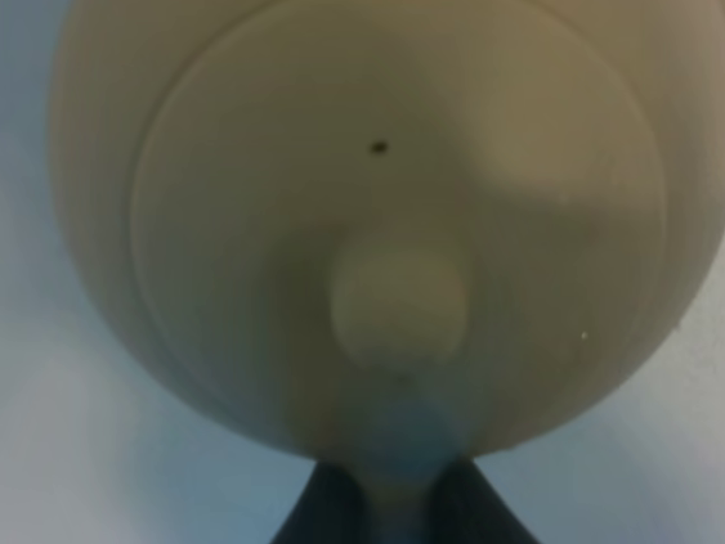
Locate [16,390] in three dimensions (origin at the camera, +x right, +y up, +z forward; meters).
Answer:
(-0.093, -0.032, 0.214)

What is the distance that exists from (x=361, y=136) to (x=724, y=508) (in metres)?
0.172

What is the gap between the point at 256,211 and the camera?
87 millimetres

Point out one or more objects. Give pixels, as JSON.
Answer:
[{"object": "lid knob", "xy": [398, 308]}]

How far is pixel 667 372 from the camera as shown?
18.4 cm

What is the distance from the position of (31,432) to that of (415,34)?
186 mm

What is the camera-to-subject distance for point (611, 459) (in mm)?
201

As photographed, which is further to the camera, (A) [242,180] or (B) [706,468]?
(B) [706,468]

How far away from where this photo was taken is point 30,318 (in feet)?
0.654

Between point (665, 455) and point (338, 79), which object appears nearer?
point (338, 79)

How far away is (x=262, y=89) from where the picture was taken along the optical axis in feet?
0.273

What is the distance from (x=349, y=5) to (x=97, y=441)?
0.175 meters

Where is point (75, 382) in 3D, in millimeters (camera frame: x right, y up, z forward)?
(-76, -29, 210)

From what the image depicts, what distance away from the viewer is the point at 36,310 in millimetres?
198

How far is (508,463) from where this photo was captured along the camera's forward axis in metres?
0.203

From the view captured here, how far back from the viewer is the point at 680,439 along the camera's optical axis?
0.639 feet

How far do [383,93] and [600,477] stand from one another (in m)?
0.153
